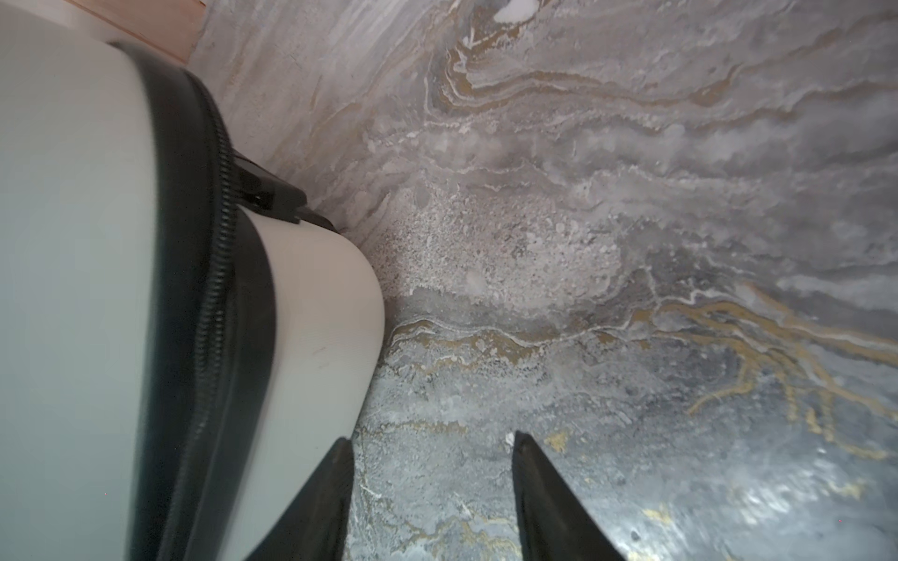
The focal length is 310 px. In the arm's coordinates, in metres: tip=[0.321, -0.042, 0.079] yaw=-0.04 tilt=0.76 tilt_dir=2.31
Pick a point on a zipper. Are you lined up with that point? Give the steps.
Zipper: at (213, 290)
Where the gripper would land if lowered vertically: (501, 392)
Error right in the picture ≈ -0.052 m
Error up in the picture ≈ 0.047 m
Picture right, in the arm's axes = (cos(yaw), sin(yaw)) = (cos(-0.04), sin(-0.04)) = (0.999, -0.040)
Picture up, in the arm's axes = (-sin(yaw), cos(yaw)) = (0.040, 0.999)
Move = error right × picture right + error up × picture up = -0.052 × (0.999, -0.040) + 0.047 × (0.040, 0.999) = (-0.050, 0.049) m
New position = tip + move = (0.321, -0.042) + (-0.050, 0.049) = (0.271, 0.007) m
Length of the move = √((-0.050)² + 0.049²) = 0.070 m
Lined up (within 0.02 m)? 0.070 ≥ 0.02, so no
